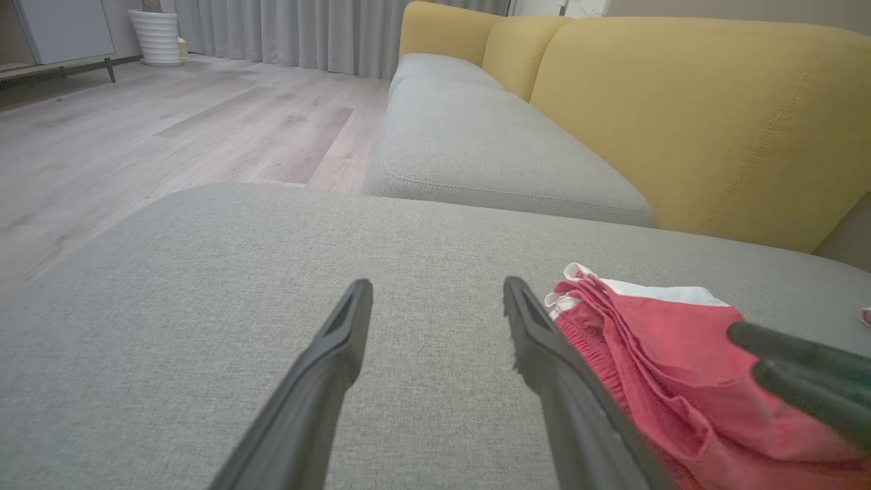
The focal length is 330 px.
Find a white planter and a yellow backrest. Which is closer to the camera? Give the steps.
White planter: at (155, 24), depth ~ 235.1 cm
Yellow backrest: at (718, 106), depth ~ 57.5 cm
Depths: 57.5 < 235.1
Closer to the camera: yellow backrest
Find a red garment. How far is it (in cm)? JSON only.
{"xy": [733, 439], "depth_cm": 13.8}
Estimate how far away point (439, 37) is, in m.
2.442
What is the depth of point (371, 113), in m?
2.186
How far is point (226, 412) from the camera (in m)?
0.172
